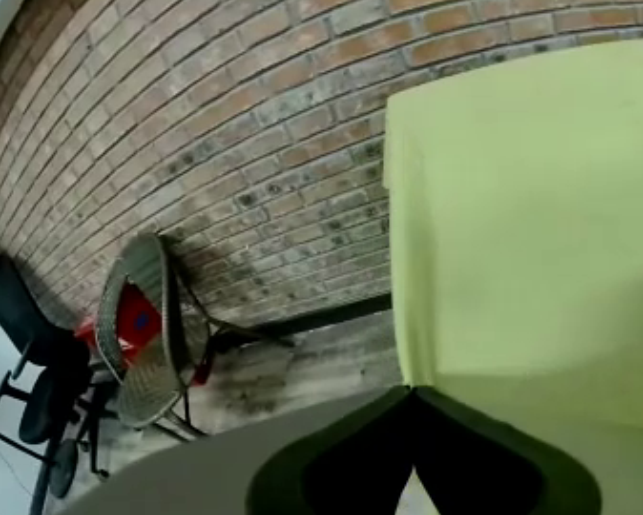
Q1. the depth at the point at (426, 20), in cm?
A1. The camera depth at the point at (426, 20) is 45.4 cm.

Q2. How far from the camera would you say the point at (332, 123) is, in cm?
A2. The z-distance from the camera to the point at (332, 123) is 64.2 cm.

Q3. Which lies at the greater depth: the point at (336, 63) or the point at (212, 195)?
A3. Of the point at (336, 63) and the point at (212, 195), the one farther from the camera is the point at (212, 195).

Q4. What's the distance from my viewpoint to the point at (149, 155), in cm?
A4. In this image, the depth of the point at (149, 155) is roughly 76.3 cm.

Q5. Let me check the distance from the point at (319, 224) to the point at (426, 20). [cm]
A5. The straight-line distance between the point at (319, 224) and the point at (426, 20) is 58.8 cm.

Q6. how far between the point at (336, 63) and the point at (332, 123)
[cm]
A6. As the crow flies, the point at (336, 63) to the point at (332, 123) is 13.5 cm.

